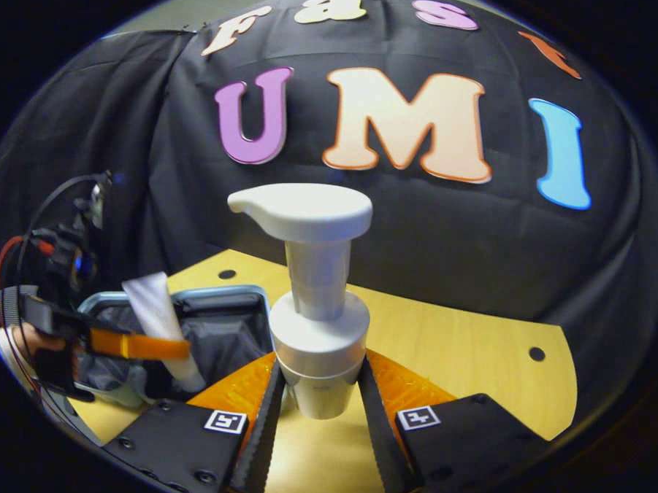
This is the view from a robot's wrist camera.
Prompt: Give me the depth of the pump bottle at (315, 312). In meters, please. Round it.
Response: ~0.09 m.

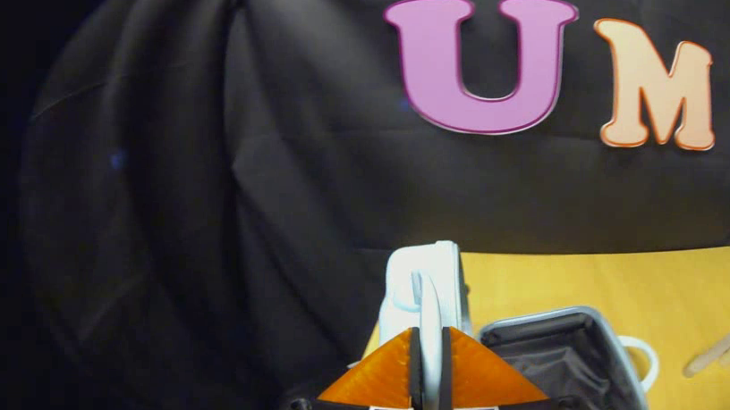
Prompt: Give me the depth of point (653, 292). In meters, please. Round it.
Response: ~0.35 m.

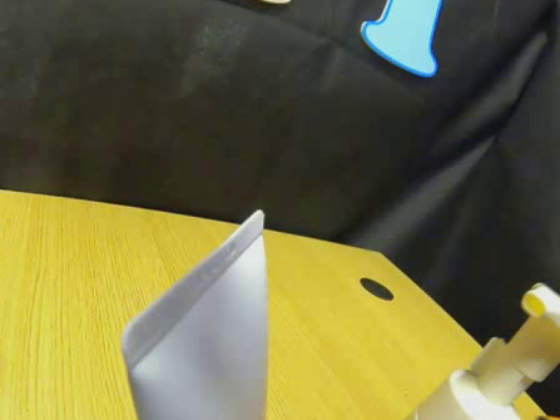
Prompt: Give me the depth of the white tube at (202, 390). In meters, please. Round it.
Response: ~0.07 m.

